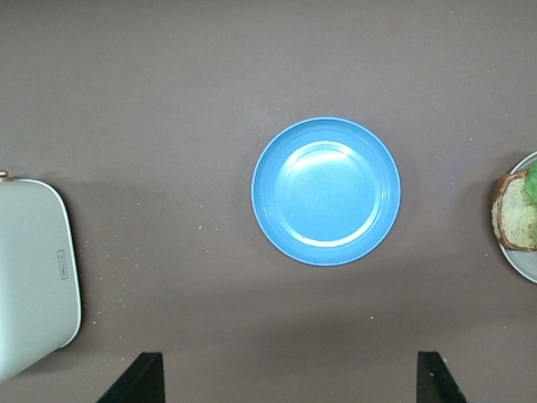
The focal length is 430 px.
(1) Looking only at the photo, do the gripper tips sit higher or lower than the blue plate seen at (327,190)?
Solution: lower
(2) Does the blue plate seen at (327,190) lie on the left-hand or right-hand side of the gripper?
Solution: right
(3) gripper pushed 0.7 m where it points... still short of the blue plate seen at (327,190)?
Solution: no
